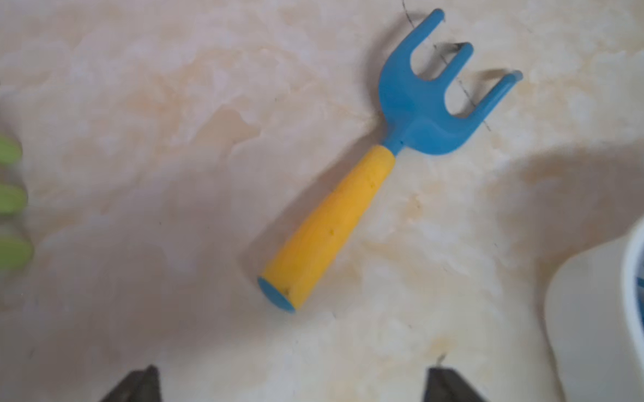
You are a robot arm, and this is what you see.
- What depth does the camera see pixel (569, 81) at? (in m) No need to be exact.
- Around 0.28 m
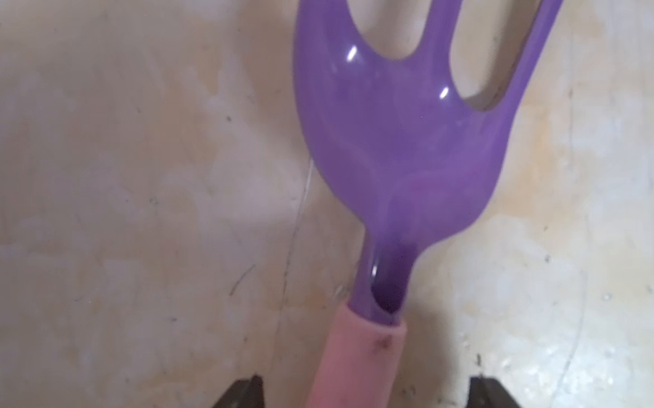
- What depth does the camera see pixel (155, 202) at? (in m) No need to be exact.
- Around 0.12 m
